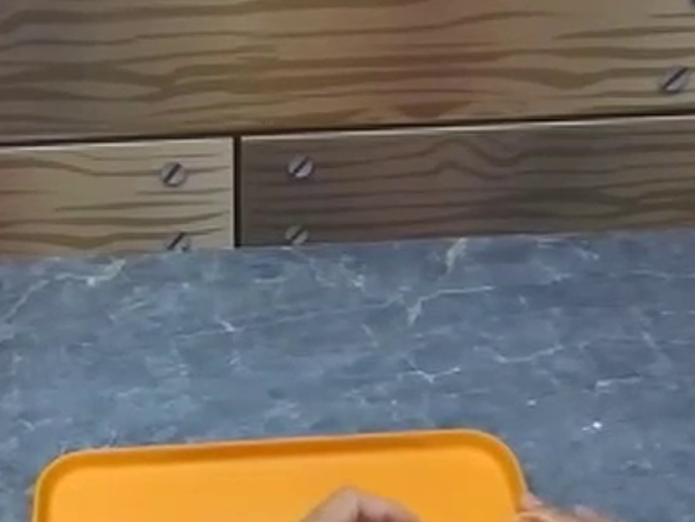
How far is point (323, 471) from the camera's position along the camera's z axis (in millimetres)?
617

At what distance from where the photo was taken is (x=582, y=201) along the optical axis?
0.798 meters

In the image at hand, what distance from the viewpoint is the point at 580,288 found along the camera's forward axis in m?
0.773

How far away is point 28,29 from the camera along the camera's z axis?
63.1 cm

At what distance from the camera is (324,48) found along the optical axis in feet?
2.209

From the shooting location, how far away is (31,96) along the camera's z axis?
0.664 meters

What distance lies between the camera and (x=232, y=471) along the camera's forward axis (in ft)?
1.997

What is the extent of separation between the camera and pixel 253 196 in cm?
74.6

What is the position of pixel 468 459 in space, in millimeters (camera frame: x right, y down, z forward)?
(74, 127, 630)

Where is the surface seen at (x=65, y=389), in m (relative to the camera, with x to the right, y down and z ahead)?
(-0.196, 0.089, 0.658)

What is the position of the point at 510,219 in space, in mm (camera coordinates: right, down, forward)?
(123, -30, 799)

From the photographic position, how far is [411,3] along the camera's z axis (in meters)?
0.662
